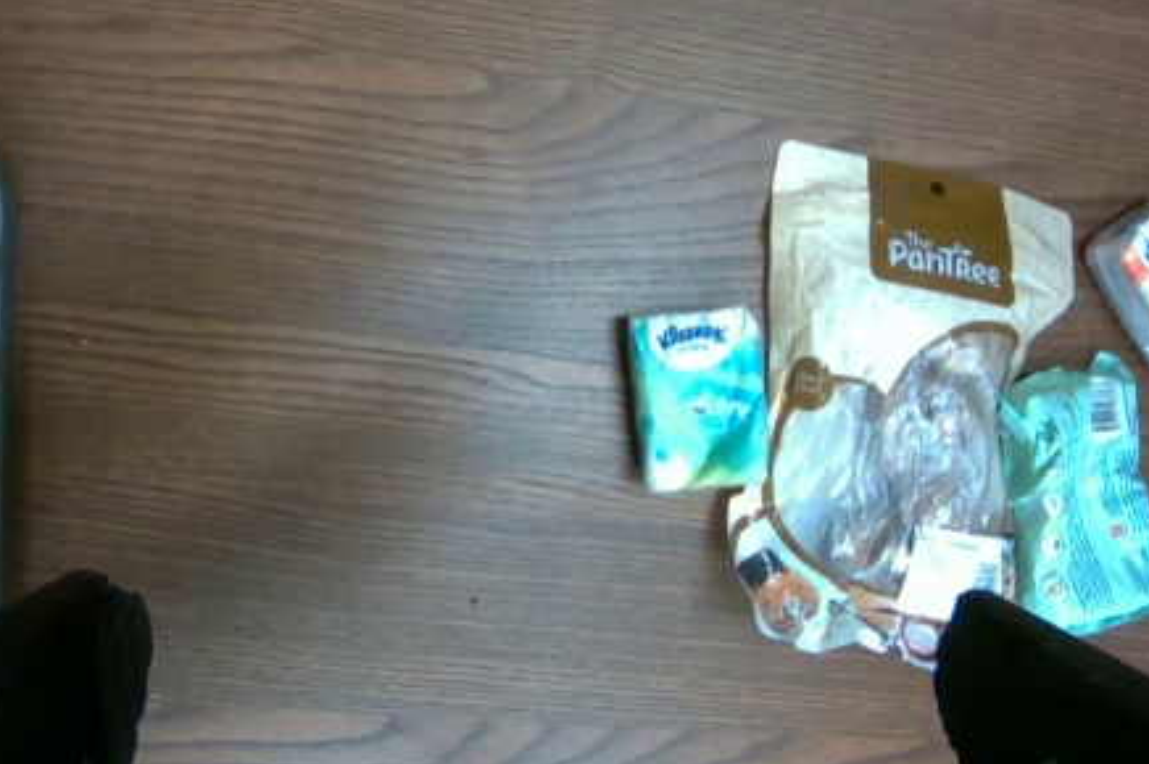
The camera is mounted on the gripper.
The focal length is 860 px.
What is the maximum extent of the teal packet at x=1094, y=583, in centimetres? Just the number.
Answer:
11.8
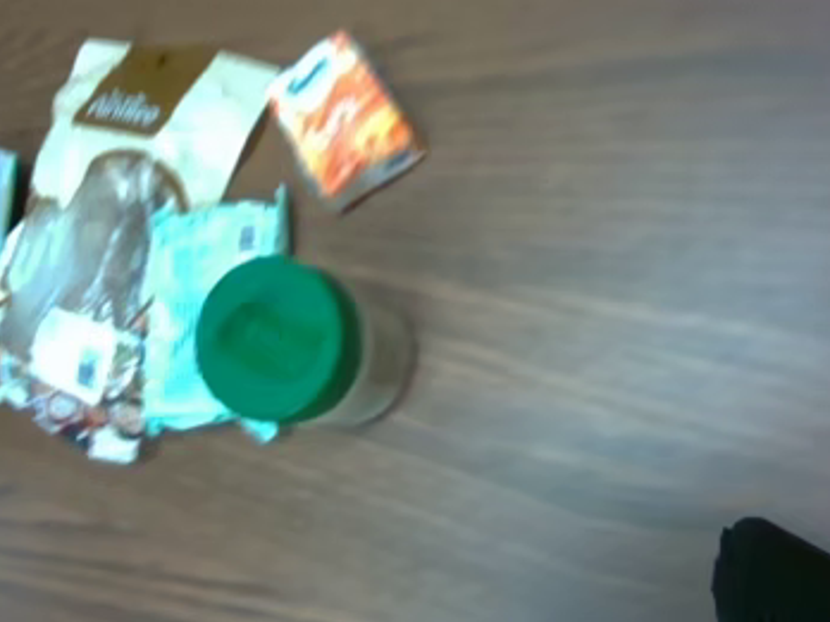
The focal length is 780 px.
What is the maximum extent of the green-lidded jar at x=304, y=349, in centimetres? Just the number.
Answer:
9.6
